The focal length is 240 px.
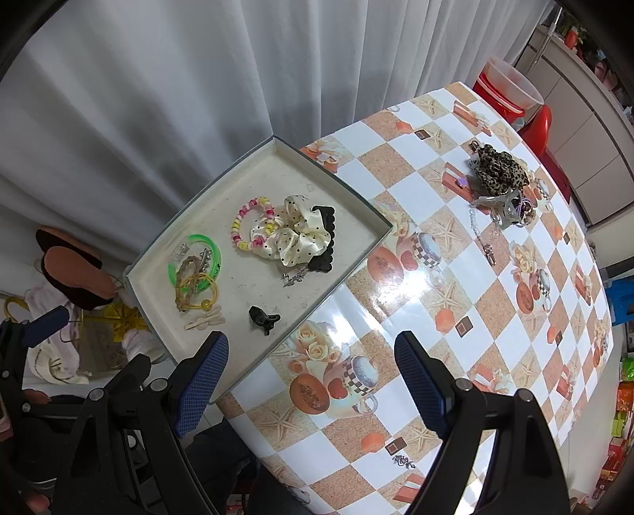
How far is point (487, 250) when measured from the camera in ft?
0.941

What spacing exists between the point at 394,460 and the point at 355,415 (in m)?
0.093

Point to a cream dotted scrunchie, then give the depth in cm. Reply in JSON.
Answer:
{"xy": [305, 234], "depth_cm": 25.5}

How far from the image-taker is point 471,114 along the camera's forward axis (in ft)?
1.127

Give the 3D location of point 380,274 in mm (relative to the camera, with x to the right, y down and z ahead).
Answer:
(86, 5, 288)

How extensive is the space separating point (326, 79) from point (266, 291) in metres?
0.537

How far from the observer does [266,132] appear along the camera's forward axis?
55.4cm

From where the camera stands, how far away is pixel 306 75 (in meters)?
0.428

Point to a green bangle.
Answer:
(216, 254)

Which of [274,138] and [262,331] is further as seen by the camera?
[274,138]

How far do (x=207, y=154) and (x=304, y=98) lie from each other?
278 mm

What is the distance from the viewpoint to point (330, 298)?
28.5 cm

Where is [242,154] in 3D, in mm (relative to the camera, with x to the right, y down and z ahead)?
(-196, -335, 629)

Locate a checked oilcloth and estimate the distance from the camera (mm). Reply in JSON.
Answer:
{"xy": [456, 301], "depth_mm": 276}

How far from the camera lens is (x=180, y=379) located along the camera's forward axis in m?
0.074

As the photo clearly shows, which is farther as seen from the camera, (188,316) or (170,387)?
(188,316)

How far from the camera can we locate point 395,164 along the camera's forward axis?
323 millimetres

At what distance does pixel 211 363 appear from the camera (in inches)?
3.66

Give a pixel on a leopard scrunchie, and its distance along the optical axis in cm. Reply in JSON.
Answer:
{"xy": [501, 170], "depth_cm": 26.6}

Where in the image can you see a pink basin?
[511, 89]

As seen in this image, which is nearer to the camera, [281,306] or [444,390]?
[444,390]

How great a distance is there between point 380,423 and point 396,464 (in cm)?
7.3

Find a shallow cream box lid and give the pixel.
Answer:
(369, 246)
